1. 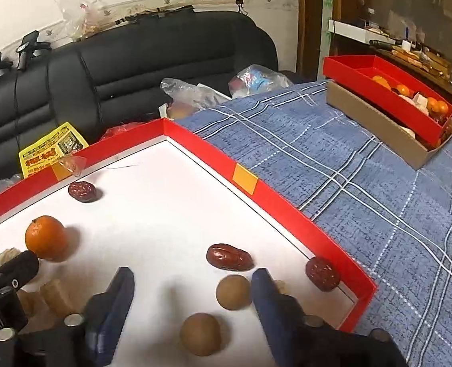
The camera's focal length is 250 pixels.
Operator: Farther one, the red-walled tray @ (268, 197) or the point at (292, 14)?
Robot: The point at (292, 14), by depth.
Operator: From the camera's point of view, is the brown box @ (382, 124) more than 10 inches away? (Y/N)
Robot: Y
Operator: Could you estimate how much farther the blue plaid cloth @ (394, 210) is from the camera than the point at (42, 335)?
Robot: My estimate is 6.5 inches.
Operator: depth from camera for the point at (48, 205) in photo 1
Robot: The depth is 7.6 inches.
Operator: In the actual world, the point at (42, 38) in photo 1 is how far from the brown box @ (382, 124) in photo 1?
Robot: That's roughly 52.5 inches.
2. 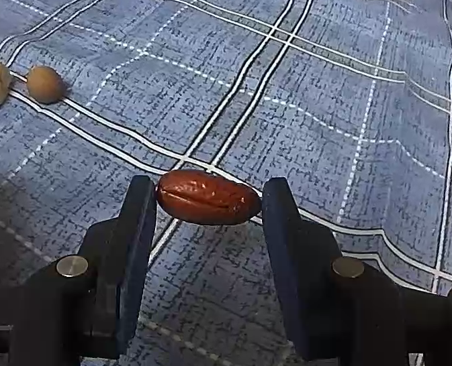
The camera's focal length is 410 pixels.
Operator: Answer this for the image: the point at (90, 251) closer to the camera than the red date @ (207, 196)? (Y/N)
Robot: Y
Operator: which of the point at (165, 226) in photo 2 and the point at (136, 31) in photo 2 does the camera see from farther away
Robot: The point at (136, 31) in photo 2, I'd say.
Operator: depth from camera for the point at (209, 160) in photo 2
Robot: Roughly 8.8 inches.
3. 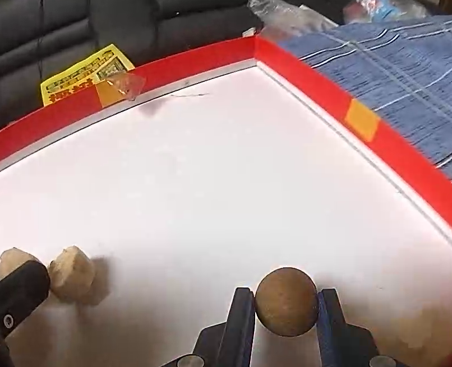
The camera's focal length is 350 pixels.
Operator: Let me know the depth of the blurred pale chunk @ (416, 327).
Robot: About 5.1 inches from the camera.
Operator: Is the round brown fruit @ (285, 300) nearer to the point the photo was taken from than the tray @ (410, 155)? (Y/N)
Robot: Y
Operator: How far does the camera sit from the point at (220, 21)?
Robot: Around 38.1 inches.
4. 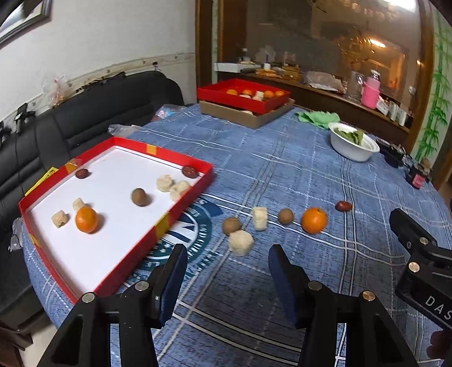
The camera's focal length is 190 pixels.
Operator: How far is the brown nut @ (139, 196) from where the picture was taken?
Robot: Its depth is about 9.2 inches.
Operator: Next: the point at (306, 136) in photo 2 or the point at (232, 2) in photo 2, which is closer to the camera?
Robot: The nearer one is the point at (306, 136) in photo 2.
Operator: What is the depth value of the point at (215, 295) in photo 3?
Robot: It's about 5.9 inches away.
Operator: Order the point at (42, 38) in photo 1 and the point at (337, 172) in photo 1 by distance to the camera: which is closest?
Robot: The point at (337, 172) in photo 1 is closer.
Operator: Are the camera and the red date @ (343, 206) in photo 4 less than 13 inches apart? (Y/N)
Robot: Y
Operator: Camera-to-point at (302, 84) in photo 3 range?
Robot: I'd say 9.4 inches.
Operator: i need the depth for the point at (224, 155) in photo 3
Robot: The camera is 8.3 inches from the point at (224, 155) in photo 3.
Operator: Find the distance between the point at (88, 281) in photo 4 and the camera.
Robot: Around 5.8 inches.
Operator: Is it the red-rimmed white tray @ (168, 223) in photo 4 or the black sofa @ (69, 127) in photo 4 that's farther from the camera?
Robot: The black sofa is further.
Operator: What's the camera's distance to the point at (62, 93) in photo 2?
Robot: About 9.0 inches from the camera.
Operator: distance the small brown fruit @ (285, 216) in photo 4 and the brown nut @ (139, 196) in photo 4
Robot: They're about 7.7 inches apart.
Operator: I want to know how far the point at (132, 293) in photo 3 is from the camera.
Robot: I'd say 6.1 inches.
